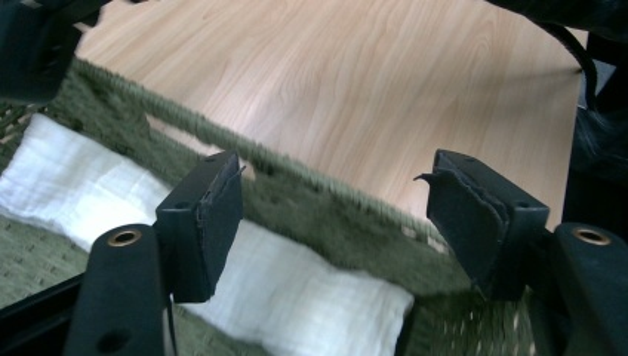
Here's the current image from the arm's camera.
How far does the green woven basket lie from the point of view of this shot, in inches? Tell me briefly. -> The green woven basket sits 6.8 in from the camera.
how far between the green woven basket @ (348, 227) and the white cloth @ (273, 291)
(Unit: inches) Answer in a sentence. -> The segment joining the green woven basket @ (348, 227) and the white cloth @ (273, 291) has a length of 3.2 in.
